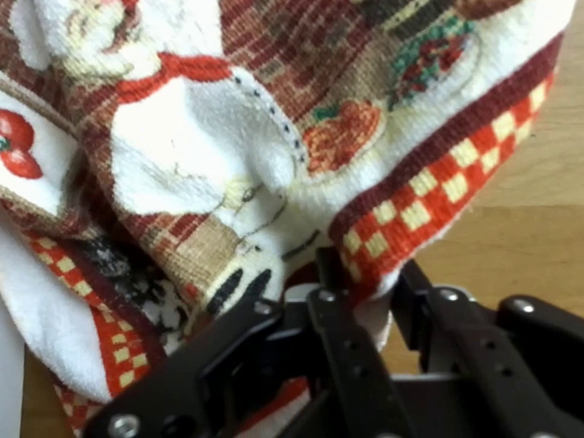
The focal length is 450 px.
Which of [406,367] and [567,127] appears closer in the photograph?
[567,127]

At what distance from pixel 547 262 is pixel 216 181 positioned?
0.151 metres

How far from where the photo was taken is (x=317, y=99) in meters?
0.161

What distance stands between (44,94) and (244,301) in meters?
0.120

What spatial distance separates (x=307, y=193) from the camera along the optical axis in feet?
0.510

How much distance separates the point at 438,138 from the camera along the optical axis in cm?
13.8

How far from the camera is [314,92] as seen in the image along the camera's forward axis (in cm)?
16.2

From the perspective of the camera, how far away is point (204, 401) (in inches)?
3.55

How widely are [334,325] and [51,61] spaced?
0.430 feet

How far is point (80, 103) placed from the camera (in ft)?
0.498

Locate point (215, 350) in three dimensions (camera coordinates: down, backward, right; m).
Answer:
(0.030, -0.101, -0.017)

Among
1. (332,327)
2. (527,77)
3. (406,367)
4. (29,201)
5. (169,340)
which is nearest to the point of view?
(332,327)

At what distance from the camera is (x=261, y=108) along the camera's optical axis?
161 mm

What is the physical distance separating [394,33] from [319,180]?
5.4 centimetres

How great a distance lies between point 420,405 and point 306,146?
3.75 inches

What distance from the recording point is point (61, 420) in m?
0.243

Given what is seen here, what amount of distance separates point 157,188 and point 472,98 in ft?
0.355

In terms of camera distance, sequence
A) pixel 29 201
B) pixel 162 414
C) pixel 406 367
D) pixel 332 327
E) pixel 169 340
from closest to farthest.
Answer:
pixel 162 414, pixel 332 327, pixel 29 201, pixel 169 340, pixel 406 367

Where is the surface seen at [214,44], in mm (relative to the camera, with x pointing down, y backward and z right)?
(-63, -161, -28)

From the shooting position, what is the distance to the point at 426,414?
85 millimetres

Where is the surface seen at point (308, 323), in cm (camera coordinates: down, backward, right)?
(2.9, -12.1, 0.4)

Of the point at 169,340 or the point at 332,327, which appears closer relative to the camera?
the point at 332,327

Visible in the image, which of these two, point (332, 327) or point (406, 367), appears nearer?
point (332, 327)
